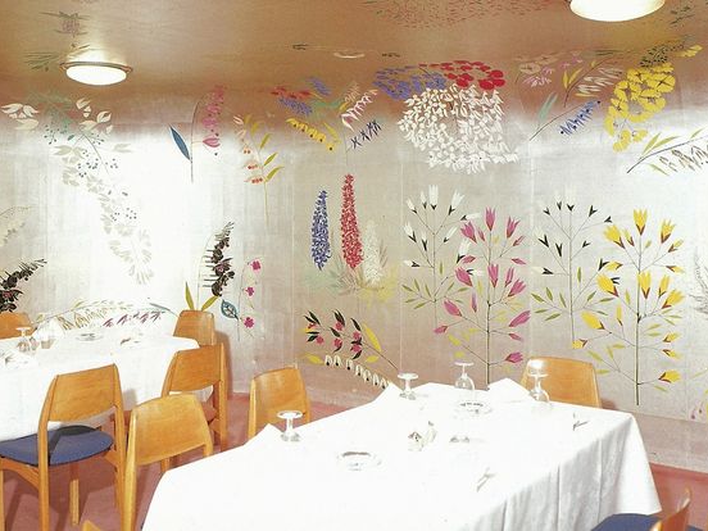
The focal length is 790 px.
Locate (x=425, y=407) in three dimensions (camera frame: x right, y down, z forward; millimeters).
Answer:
(295, 588, 3283)

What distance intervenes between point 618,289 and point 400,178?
177cm

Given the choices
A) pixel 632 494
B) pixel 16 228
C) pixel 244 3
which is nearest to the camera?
pixel 632 494

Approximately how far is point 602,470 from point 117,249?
460 cm

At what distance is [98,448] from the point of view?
3.61 metres

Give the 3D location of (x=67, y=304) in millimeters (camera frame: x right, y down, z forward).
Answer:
(-2302, 314, 6244)

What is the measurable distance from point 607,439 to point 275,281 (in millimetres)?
4028

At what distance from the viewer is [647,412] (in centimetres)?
491

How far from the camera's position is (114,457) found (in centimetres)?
377

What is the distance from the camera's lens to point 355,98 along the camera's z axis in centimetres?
595

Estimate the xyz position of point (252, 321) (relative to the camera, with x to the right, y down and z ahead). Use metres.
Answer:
(-0.87, 0.48, 6.71)

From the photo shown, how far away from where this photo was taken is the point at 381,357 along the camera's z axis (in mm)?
6094

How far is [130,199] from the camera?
6.44m

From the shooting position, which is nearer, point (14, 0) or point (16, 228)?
point (14, 0)

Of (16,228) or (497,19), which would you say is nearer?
(497,19)

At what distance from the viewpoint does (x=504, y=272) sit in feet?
17.8

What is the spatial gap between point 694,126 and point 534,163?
1000 millimetres

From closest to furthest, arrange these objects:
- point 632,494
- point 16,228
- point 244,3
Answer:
point 632,494 → point 244,3 → point 16,228

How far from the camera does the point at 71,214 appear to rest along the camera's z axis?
6.23 m

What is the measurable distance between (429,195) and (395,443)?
3207 mm

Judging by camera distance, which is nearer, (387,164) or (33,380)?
(33,380)

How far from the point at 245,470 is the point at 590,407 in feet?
5.61

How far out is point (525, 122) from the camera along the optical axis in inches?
208
